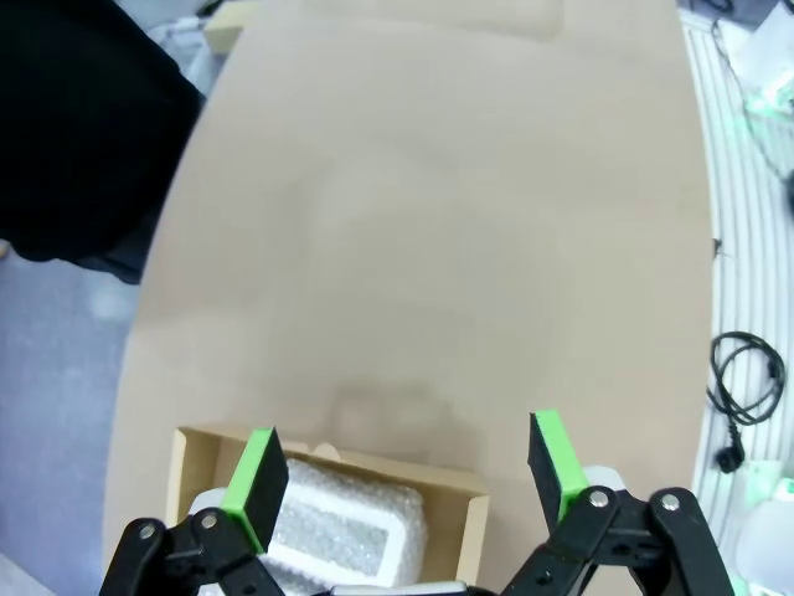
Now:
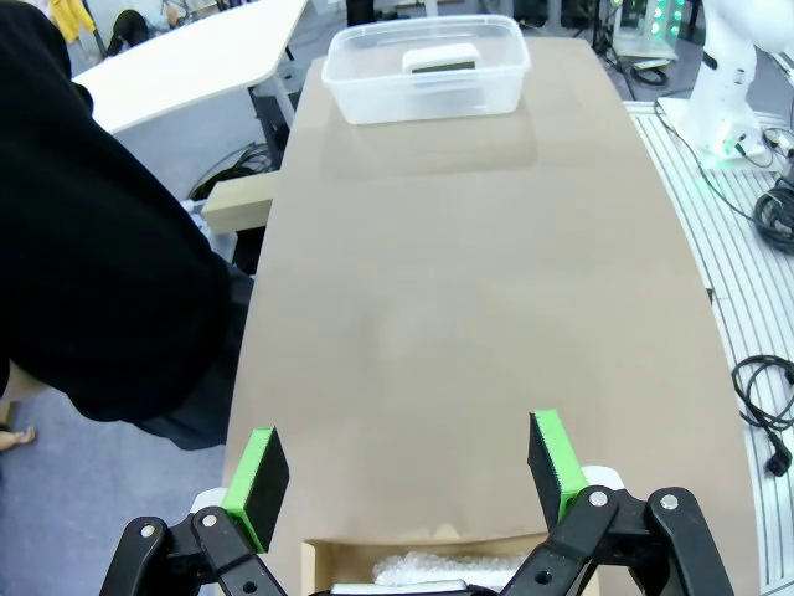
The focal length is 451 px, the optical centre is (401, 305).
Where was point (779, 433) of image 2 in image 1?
[740, 427]
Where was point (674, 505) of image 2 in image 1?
on the gripper
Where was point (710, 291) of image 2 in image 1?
[717, 245]
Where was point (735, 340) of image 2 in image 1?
[726, 307]
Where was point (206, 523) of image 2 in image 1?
on the gripper
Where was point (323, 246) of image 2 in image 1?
[284, 87]
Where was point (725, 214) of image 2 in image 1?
[758, 167]
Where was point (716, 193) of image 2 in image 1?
[754, 141]
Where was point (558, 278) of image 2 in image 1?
[545, 179]
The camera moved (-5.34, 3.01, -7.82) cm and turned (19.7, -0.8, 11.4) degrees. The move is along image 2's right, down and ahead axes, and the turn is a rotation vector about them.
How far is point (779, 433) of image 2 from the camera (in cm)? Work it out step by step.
In image 1: (740, 427)
Lens distortion: too large to triangulate
Depth ≈ 47.8 cm
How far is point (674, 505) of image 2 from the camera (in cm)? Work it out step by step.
In image 1: it moves with the camera, so can't triangulate
Depth ≈ 8.7 cm
